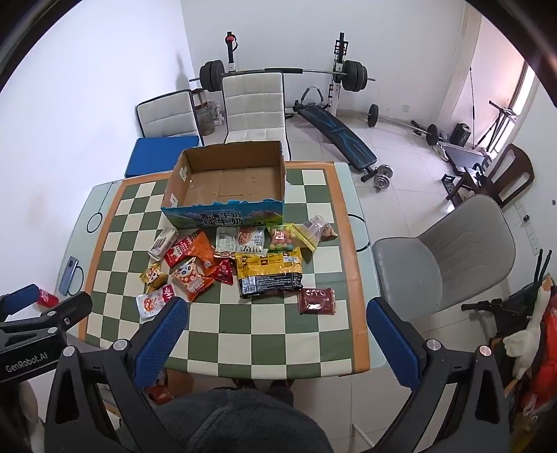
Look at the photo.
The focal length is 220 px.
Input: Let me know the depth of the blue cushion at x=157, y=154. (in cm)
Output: 106.4 cm
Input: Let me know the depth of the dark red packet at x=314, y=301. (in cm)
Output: 48.9 cm
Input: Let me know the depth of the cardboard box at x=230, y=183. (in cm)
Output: 66.0 cm
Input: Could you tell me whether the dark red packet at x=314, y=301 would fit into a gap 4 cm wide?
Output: Nope
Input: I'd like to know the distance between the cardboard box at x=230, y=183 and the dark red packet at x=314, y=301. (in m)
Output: 0.430 m
